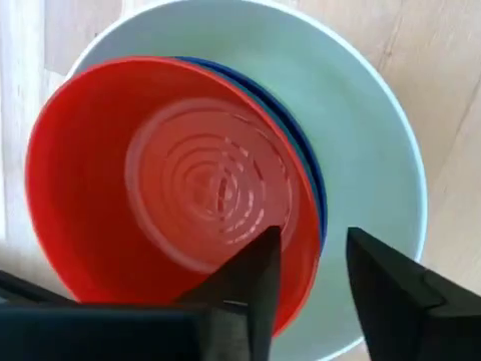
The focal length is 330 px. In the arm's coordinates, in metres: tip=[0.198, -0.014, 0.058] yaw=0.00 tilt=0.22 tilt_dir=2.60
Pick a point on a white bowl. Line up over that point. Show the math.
White bowl: at (380, 150)
Where the gripper would land: (326, 189)
Offset right in the picture ~ 0.026 m
Offset up in the picture ~ 0.023 m
Picture right, in the arm's axes = (cos(yaw), sin(yaw)) = (cos(0.00), sin(0.00)) = (1.000, 0.000)
Picture up, in the arm's axes = (-sin(yaw), cos(yaw)) = (0.000, 1.000)
Move = offset right * picture right + offset up * picture up = 0.026 * (1.000, 0.000) + 0.023 * (0.000, 1.000) = (0.026, 0.023) m
New position = tip + move = (0.198, -0.014) + (0.026, 0.023) = (0.224, 0.009) m
Distance to move = sqrt(0.026**2 + 0.023**2) = 0.035 m
Lined up before moving (within 0.02 m)? 0.035 >= 0.02, so no
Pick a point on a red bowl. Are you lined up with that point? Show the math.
Red bowl: at (174, 191)
Where the gripper would land: (326, 189)
Offset right in the picture ~ -0.064 m
Offset up in the picture ~ 0.007 m
Picture right, in the arm's axes = (cos(yaw), sin(yaw)) = (cos(0.00), sin(0.00)) = (1.000, 0.000)
Picture up, in the arm's axes = (-sin(yaw), cos(yaw)) = (0.000, 1.000)
Move = offset right * picture right + offset up * picture up = -0.064 * (1.000, 0.000) + 0.007 * (0.000, 1.000) = (-0.064, 0.007) m
New position = tip + move = (0.198, -0.014) + (-0.064, 0.007) = (0.134, -0.007) m
Distance to move = sqrt((-0.064)**2 + 0.007**2) = 0.064 m
Lined up (within 0.02 m)? 0.064 >= 0.02, so no
